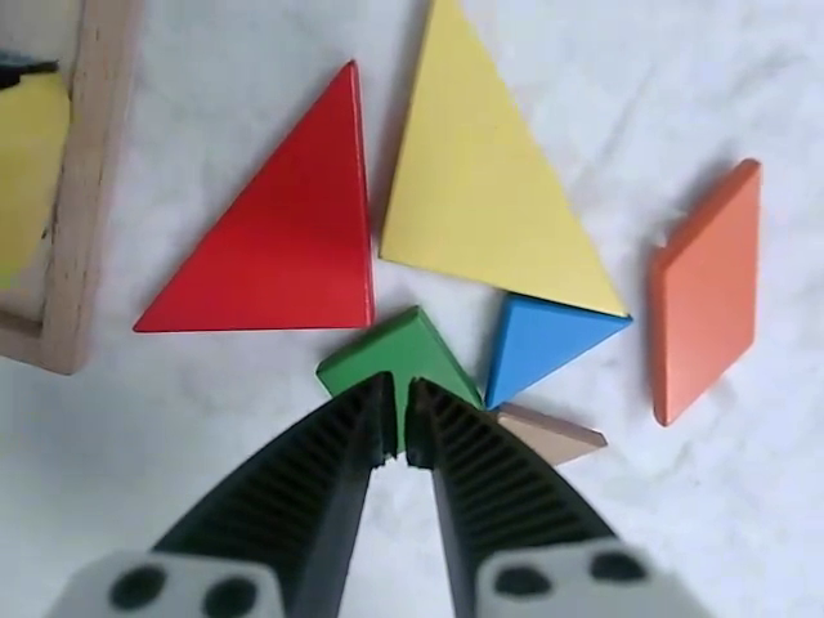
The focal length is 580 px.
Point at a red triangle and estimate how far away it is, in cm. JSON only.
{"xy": [285, 263], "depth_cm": 15.4}
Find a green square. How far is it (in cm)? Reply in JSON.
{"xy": [404, 346], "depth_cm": 16.0}
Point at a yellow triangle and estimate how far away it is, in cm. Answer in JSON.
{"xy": [479, 209], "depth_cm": 14.8}
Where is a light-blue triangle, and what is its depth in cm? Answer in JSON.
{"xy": [542, 334], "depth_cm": 15.9}
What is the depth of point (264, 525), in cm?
8.5
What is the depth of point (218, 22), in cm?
14.2
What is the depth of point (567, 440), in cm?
17.1
